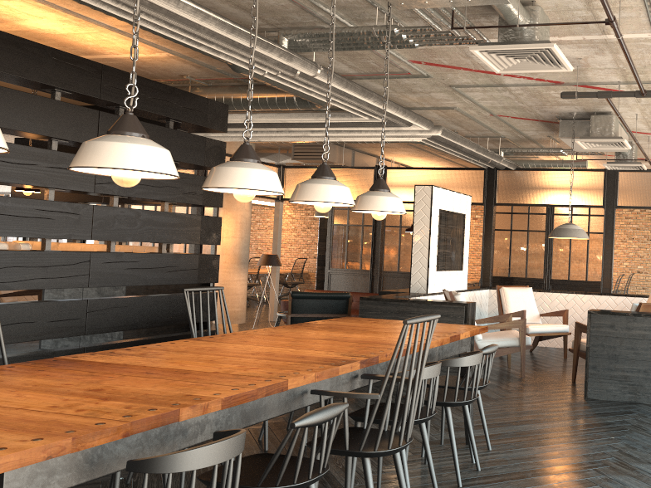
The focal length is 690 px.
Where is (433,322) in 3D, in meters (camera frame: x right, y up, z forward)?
(0.48, -0.36, 3.16)

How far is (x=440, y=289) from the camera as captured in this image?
8.54m

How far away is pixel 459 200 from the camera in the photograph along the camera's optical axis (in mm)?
8971

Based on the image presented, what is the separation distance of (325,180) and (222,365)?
1.23 m

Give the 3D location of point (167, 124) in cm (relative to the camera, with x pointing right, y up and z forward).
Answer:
(-141, 114, 731)

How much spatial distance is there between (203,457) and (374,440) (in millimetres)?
1158

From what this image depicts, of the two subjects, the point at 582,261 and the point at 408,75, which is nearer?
the point at 408,75

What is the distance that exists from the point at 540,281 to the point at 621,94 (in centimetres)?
635

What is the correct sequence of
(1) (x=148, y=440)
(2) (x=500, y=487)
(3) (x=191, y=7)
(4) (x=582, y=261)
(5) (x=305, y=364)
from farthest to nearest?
(4) (x=582, y=261) → (3) (x=191, y=7) → (2) (x=500, y=487) → (5) (x=305, y=364) → (1) (x=148, y=440)

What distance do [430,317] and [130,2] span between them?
278cm

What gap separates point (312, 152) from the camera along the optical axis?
40.0 ft

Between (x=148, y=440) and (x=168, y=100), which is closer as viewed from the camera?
(x=148, y=440)

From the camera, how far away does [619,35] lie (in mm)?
4070

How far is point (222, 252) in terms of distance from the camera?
12439mm

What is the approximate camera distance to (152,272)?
23.1ft

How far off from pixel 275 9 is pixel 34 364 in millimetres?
3315

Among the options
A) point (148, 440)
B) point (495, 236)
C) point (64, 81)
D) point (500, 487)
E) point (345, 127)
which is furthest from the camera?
point (495, 236)

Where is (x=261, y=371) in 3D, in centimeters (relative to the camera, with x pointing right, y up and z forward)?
(-24, -53, 308)

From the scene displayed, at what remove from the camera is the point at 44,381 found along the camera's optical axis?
292 cm

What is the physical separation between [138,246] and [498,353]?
3729 mm

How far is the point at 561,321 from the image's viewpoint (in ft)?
31.3

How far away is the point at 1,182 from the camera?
230 inches
